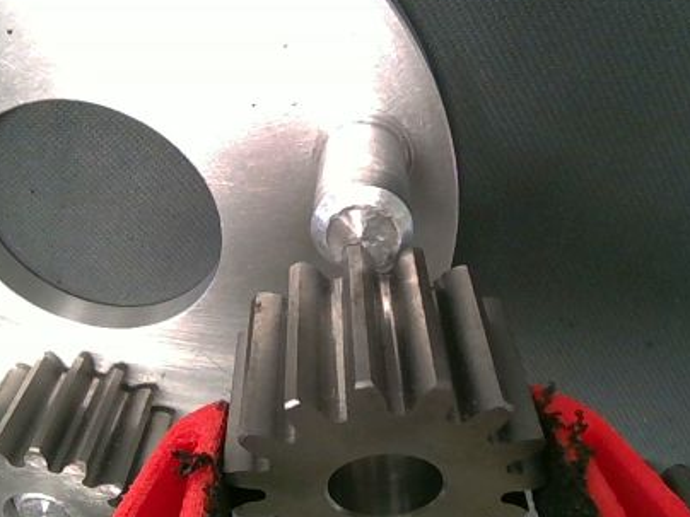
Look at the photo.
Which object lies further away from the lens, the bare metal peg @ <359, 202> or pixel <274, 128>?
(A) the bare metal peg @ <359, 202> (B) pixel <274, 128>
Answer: B
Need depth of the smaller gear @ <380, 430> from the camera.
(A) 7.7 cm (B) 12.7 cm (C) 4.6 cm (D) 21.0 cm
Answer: A
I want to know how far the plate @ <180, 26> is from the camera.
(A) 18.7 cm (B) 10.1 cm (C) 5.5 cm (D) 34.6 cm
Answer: B
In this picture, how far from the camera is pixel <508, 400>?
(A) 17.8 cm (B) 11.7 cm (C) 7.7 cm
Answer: C
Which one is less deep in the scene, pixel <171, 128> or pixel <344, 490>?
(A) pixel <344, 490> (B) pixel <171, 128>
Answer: A
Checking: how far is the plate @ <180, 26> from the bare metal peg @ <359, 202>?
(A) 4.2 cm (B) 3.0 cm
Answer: A
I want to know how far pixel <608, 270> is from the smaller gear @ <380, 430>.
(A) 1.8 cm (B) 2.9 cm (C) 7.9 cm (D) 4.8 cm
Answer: C
